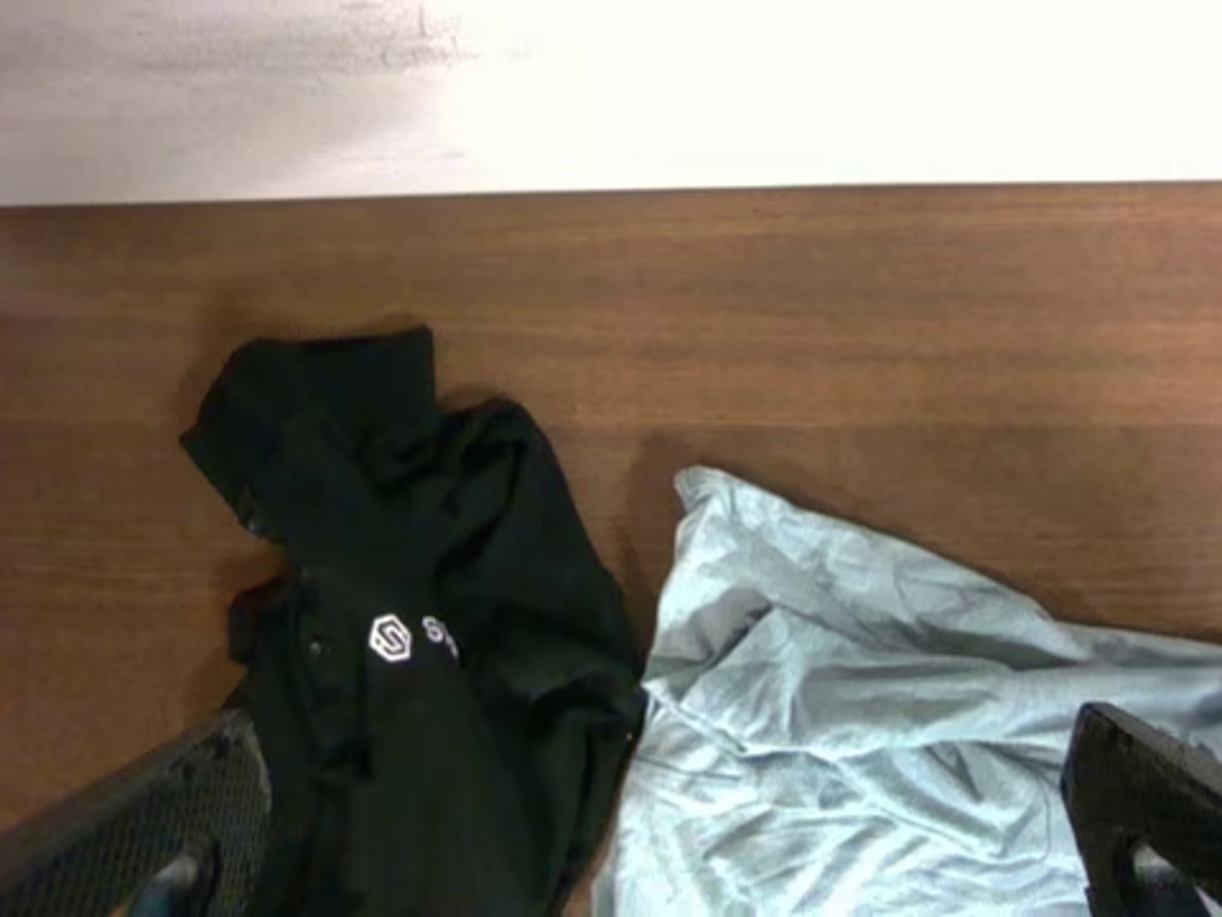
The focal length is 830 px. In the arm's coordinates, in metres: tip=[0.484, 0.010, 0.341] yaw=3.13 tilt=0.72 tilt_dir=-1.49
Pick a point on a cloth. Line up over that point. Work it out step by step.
Cloth: pixel (441, 691)
Where the gripper would land: (715, 701)
Gap right in the picture ≈ -0.126 m
Gap up in the picture ≈ 0.003 m
Picture right, in the arm's axes = (cos(yaw), sin(yaw)) = (cos(3.13), sin(3.13)) = (-1.000, 0.012)
Picture up, in the arm's axes = (-sin(yaw), cos(yaw)) = (-0.012, -1.000)
Move = gap right × picture right + gap up × picture up = -0.126 × (-1.000, 0.012) + 0.003 × (-0.012, -1.000) = (0.126, -0.005) m
New position = tip + move = (0.484, 0.010) + (0.126, -0.005) = (0.610, 0.005) m
Length of the move = √(0.126² + (-0.005)²) = 0.126 m
Lined up before moving (within 0.02 m)? 0.126 ≥ 0.02, so no
